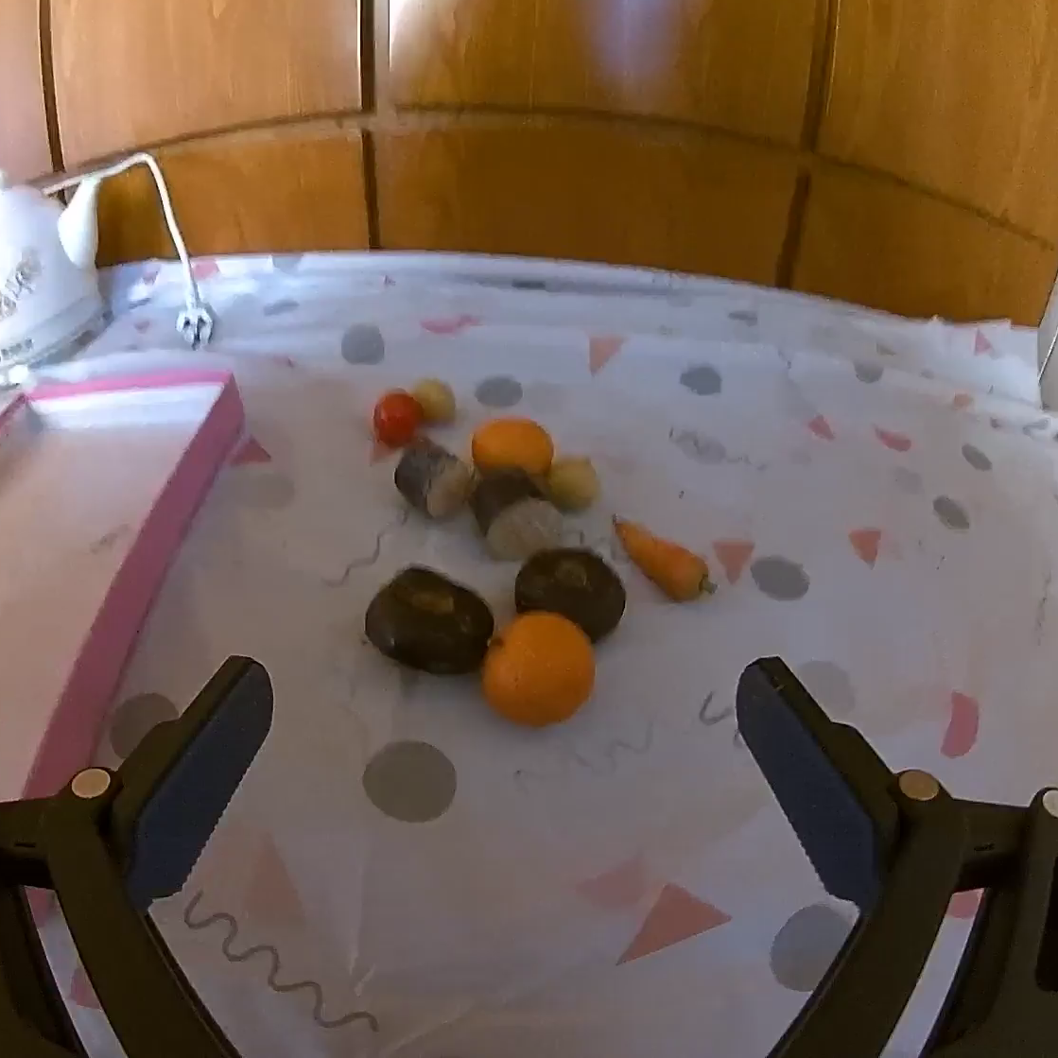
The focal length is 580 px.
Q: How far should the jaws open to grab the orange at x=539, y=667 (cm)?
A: 3.8 cm
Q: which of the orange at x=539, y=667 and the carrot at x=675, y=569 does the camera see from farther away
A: the carrot
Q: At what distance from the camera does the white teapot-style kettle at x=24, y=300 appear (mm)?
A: 352 mm
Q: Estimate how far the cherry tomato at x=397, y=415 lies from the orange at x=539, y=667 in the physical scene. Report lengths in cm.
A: 17.4 cm
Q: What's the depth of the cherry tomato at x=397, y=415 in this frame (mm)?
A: 306 mm
